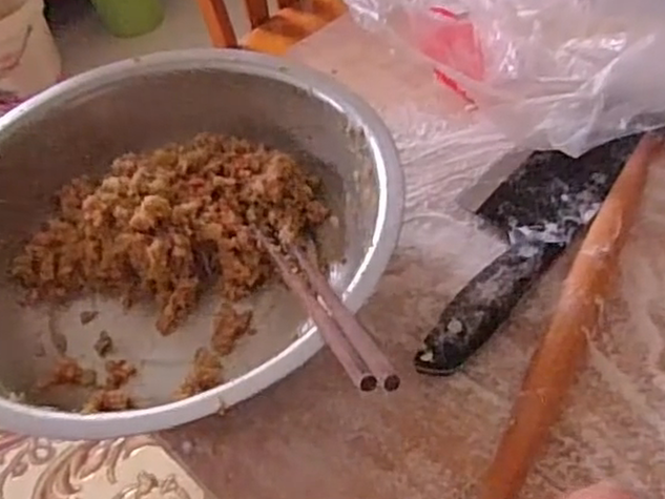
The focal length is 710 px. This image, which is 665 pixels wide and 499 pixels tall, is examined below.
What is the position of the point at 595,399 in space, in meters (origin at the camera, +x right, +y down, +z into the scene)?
(0.145, 0.083, 0.387)

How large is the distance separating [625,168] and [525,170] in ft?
0.213

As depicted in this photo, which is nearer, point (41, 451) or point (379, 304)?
point (379, 304)

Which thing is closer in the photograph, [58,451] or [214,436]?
[214,436]

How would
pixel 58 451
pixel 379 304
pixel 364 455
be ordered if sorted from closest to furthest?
pixel 364 455, pixel 379 304, pixel 58 451

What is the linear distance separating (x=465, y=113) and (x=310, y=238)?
0.555 feet

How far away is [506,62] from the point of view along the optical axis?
19.94 inches

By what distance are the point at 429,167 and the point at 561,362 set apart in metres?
0.182

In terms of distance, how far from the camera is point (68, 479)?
1184 millimetres

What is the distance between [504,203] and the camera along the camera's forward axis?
0.472 metres

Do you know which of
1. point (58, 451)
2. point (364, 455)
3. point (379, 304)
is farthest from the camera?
point (58, 451)

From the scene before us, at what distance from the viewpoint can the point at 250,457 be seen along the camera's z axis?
385 millimetres

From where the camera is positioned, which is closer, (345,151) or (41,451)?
(345,151)

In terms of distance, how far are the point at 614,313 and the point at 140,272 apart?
0.293 metres

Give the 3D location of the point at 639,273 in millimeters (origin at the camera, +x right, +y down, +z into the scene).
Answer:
(190, 15, 435)

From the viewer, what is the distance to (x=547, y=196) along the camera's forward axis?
47.2cm

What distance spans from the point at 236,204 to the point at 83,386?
146mm

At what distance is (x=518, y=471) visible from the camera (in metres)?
0.364

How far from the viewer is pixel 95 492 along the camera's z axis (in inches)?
45.95

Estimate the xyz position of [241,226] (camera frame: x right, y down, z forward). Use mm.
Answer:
(-58, -15, 451)

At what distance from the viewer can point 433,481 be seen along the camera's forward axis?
0.367m

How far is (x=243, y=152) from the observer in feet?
1.605

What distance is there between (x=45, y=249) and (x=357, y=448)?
0.798ft
